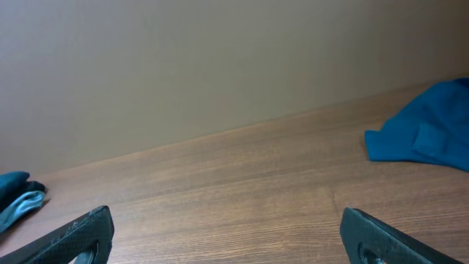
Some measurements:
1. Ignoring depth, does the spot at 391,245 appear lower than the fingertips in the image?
Yes.
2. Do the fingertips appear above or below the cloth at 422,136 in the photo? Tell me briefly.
In the photo, the fingertips are below the cloth at 422,136.
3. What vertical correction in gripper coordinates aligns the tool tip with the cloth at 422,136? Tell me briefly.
Move the gripper 8.8cm down.
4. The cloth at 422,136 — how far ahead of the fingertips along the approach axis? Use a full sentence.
For the fingertips to be even with the cloth at 422,136, the arm must advance 26.2cm.
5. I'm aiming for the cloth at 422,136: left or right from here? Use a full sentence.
To line up with the cloth at 422,136, the gripper must shift right.
